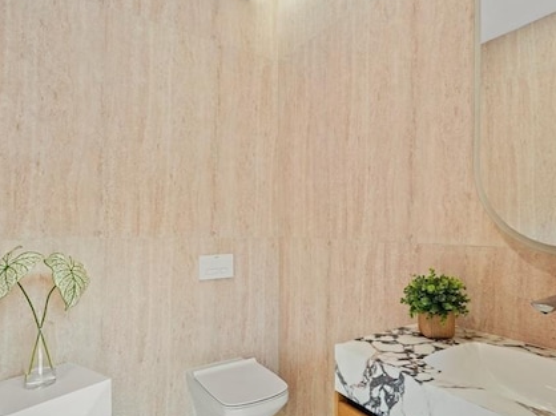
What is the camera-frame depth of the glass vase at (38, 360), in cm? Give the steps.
Opposite edges: (37, 334), (54, 383)
Actual span across the line of sight ≈ 21.1 cm
Span in the image = sqrt((54 - 37)^2 + (383 - 334)^2) = 52 px
Focal length ≈ 380 px
Distance from the camera = focal length * actual span / span in the image = 380 * 21.1 / 52 = 154.2 cm
